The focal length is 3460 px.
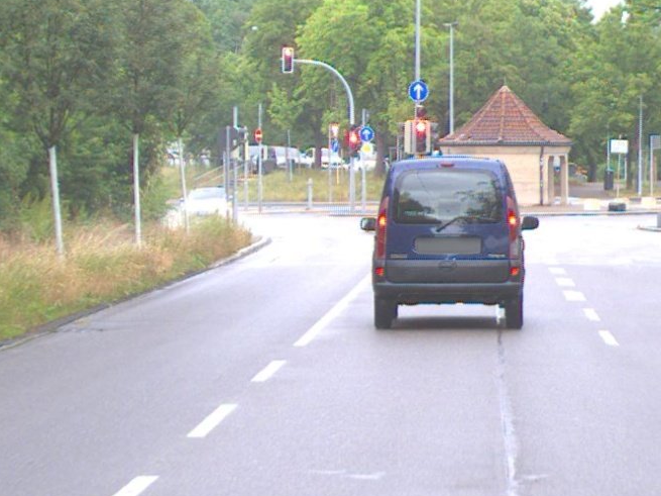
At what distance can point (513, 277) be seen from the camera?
36.1 m

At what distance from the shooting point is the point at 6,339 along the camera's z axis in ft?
115

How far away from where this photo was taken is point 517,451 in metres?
20.1

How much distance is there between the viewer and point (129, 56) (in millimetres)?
46776

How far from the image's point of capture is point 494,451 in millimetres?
20314

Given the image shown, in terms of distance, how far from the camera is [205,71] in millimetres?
56531
